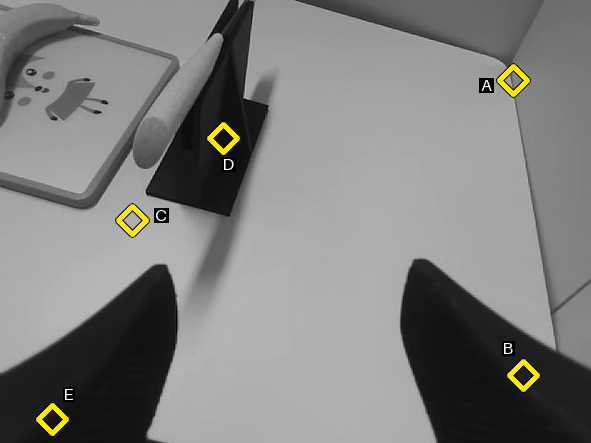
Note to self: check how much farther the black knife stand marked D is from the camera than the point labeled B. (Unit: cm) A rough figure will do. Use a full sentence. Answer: Along the optical axis, the black knife stand marked D is offset behind the point labeled B by 35 centimetres.
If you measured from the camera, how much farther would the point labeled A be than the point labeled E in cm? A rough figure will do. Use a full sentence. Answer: Behind the point labeled E, at a greater camera distance, sits the point labeled A, by 56 centimetres.
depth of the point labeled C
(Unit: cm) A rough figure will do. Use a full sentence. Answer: The z-distance from the camera to the point labeled C is 39 centimetres.
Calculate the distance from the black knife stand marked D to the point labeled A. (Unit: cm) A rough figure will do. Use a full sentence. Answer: Going straight from the black knife stand marked D to the point labeled A covers 43 centimetres.
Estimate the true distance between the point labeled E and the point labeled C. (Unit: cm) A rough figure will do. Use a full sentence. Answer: The real-world distance between the point labeled E and the point labeled C is approximately 35 centimetres.
